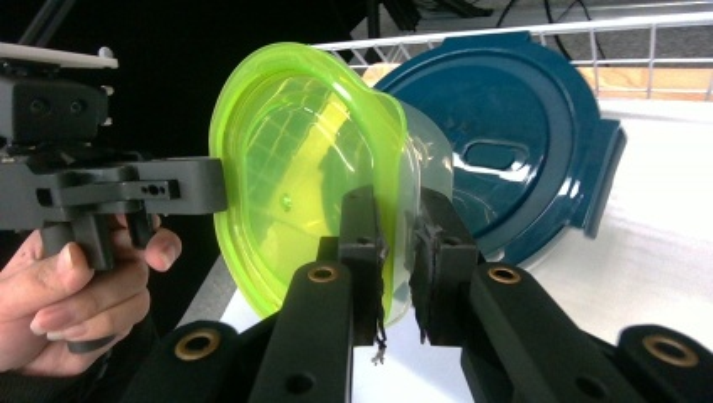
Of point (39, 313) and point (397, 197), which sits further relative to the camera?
point (39, 313)

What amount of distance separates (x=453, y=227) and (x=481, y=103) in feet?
0.427

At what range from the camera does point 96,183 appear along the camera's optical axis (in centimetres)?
15.8

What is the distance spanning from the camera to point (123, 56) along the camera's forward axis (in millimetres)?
960

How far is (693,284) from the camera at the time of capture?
0.991ft

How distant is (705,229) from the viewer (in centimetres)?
31.2

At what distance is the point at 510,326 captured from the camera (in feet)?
0.186

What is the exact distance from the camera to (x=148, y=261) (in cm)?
19.1

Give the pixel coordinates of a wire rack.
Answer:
[538, 32]

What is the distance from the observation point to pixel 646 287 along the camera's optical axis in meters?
0.318

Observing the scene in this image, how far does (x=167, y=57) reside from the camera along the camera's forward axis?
1038 mm

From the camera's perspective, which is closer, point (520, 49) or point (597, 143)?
point (597, 143)

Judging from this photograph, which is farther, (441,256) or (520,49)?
(520,49)

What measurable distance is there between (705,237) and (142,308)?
1.434 ft

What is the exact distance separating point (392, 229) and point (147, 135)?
1153mm

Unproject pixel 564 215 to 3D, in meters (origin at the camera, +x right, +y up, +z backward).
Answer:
(0.085, -0.005, -0.147)

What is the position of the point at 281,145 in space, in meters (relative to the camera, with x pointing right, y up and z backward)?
(-0.027, 0.021, -0.133)
